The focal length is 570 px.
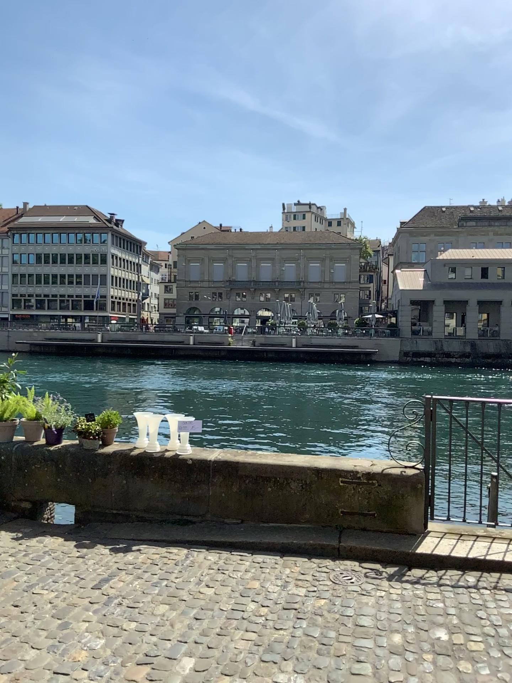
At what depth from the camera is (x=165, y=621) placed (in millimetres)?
3037

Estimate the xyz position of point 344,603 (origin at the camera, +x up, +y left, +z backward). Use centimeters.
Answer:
(-151, -50, -326)

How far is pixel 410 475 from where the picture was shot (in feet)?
14.4

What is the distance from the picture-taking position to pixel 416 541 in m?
4.23

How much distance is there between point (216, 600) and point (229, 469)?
56.1 inches

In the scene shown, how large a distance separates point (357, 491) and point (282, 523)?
646 millimetres

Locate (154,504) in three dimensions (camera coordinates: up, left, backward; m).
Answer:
(-1.37, 0.85, -4.74)

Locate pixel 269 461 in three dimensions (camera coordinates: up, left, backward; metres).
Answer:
(-0.99, -0.10, -4.61)

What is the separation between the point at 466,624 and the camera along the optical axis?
3.02m

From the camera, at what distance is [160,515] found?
15.5ft

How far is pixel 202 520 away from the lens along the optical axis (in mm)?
4652

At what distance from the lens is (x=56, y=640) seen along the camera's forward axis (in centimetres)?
280

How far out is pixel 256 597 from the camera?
3316 millimetres

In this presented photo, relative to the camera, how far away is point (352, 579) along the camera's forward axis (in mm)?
3594
